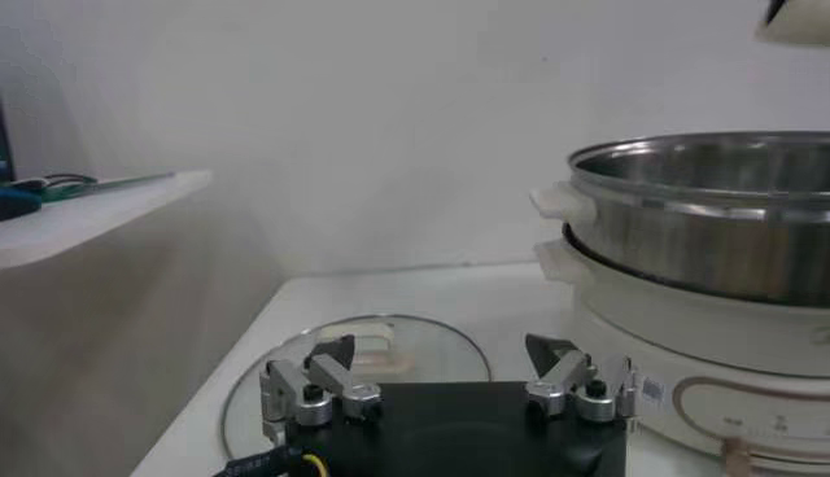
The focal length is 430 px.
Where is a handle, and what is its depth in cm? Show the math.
Position in the image: (560, 202)
Edge pixels: (533, 202), (593, 202)
Size in pixels = 593 - 533 = 60 px
Actual size ≈ 5.1 cm
Distance from the camera = focal length × actual size / size in pixels = 430 × 5.1 / 60 = 36.5 cm
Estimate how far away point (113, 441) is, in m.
0.92
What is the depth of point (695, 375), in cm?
31.4
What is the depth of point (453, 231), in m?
0.73
